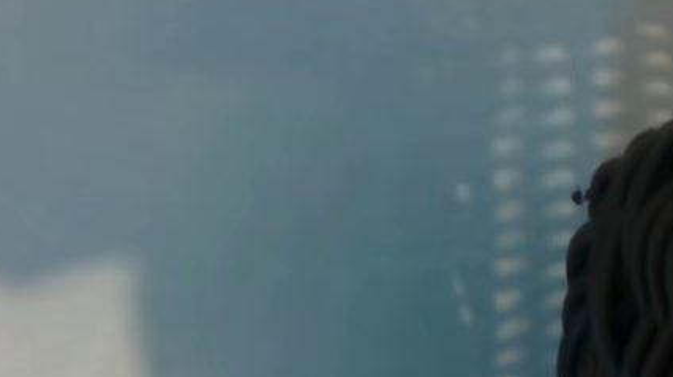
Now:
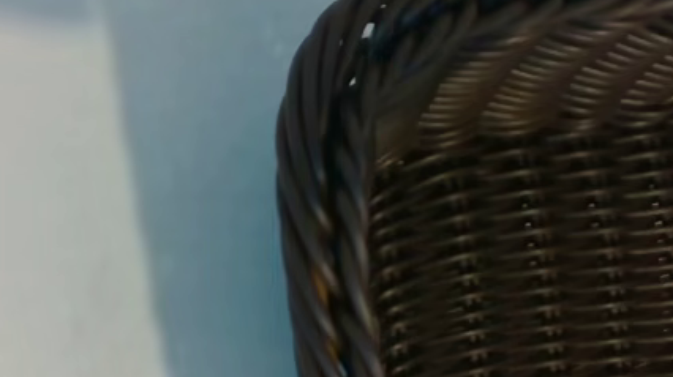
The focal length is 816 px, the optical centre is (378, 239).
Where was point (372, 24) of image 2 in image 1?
moved
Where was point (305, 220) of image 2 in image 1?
moved
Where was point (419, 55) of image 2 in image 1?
moved
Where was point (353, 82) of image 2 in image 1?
moved
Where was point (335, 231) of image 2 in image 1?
moved
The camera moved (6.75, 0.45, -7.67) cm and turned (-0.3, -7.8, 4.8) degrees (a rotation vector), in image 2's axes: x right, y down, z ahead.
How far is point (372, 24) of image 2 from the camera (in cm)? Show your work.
Match in image 1: it moved, so can't triangulate
Depth by eye ~ 11.5 cm
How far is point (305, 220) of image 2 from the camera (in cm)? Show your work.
Match in image 1: it moved, so can't triangulate
Depth by eye ~ 11.4 cm
